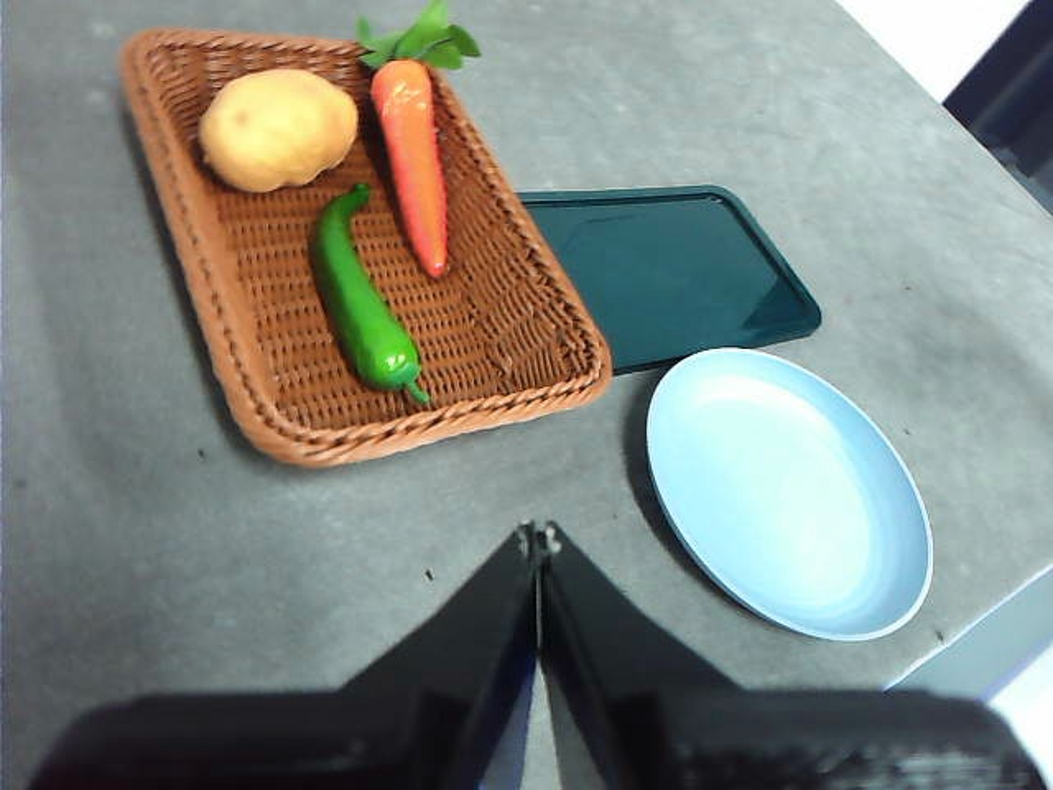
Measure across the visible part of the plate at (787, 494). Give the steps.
Real span ≈ 19.5 cm
Edges: (667, 374), (911, 618)
Span in the image = √((911 - 667)² + (618 - 374)²) = 345 px
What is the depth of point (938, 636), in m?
0.456
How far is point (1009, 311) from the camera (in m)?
0.723
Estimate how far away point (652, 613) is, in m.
0.392
